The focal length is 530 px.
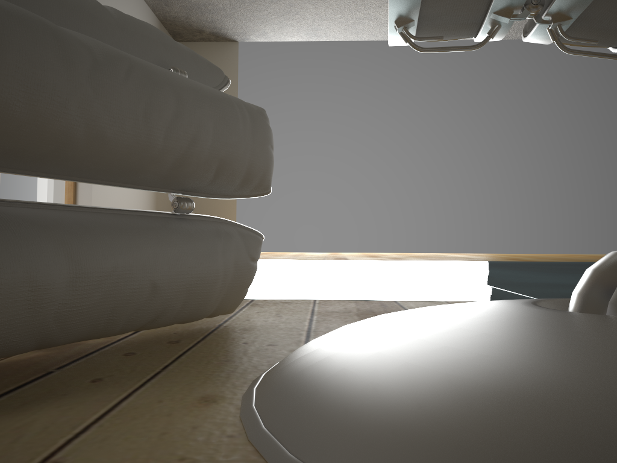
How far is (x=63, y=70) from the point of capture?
412 millimetres

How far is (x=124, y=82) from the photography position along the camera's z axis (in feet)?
1.55

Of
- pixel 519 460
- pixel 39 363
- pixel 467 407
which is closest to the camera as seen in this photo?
pixel 519 460

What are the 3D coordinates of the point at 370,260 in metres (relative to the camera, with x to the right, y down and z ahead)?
(0.39, 0.29, 3.37)

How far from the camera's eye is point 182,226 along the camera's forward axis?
2.02 ft

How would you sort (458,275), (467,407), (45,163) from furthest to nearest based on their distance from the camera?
1. (458,275)
2. (45,163)
3. (467,407)

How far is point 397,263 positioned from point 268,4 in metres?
3.38

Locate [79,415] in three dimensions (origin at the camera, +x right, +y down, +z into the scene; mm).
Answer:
(-148, 129, 346)

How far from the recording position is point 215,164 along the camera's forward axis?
1.96 feet

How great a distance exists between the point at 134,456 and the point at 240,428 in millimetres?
66

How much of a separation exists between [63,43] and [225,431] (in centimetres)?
32

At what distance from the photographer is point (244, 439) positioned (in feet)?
1.00

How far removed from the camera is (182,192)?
25.2 inches

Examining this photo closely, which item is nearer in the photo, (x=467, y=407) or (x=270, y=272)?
(x=467, y=407)

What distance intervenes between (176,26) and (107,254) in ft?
19.2

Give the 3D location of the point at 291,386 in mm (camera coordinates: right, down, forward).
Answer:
(-11, 108, 337)

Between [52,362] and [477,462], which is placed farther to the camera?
[52,362]

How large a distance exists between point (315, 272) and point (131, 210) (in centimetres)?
148

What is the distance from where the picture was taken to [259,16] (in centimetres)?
554

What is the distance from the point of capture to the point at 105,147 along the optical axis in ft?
1.53

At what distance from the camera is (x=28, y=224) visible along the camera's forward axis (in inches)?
17.3

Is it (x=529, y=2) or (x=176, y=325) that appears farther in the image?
(x=176, y=325)

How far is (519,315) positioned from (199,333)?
0.41 metres
